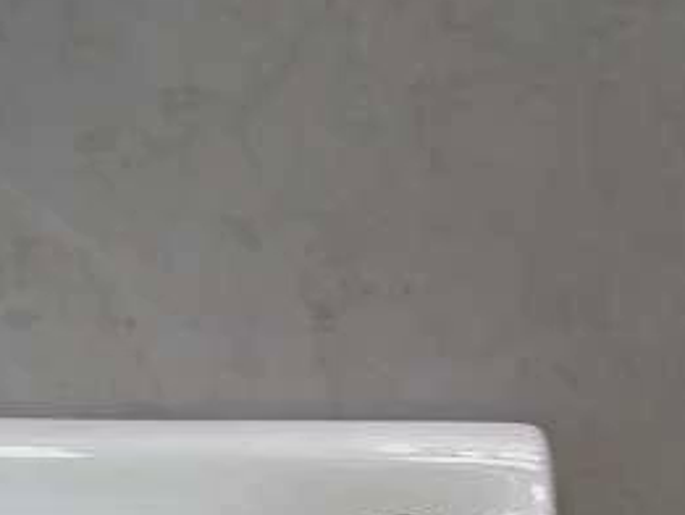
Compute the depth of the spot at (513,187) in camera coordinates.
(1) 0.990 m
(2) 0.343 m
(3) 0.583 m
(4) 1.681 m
2

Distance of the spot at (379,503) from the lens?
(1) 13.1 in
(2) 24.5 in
1

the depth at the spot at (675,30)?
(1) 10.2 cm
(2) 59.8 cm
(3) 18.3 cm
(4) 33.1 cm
4

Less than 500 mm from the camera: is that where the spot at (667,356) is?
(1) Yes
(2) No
1

